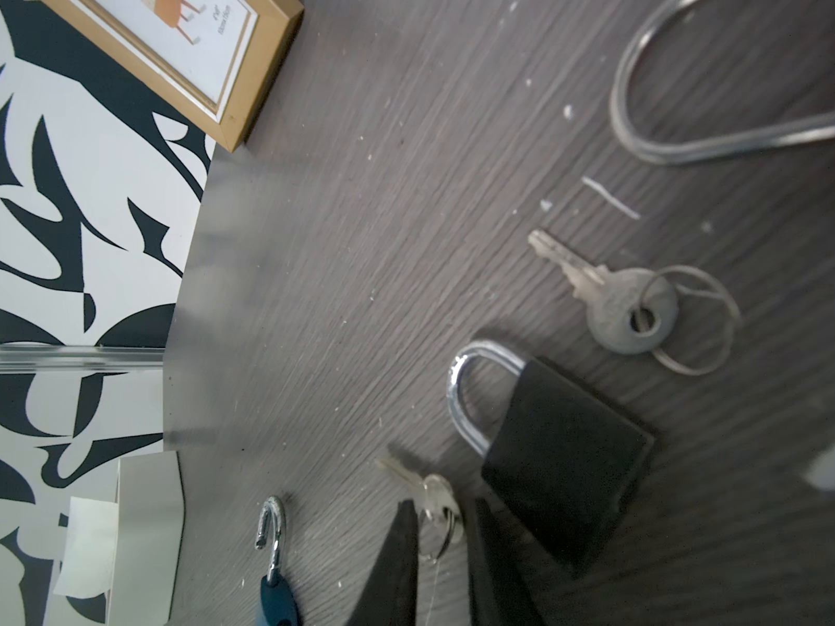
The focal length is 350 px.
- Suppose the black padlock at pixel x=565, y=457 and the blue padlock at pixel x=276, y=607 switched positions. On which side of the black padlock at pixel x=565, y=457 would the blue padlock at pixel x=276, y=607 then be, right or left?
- right
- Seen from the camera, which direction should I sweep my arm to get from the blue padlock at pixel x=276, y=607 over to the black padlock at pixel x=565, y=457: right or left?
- right
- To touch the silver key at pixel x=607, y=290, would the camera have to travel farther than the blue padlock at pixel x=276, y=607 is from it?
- no
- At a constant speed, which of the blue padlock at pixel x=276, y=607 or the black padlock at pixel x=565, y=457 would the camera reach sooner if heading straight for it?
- the black padlock
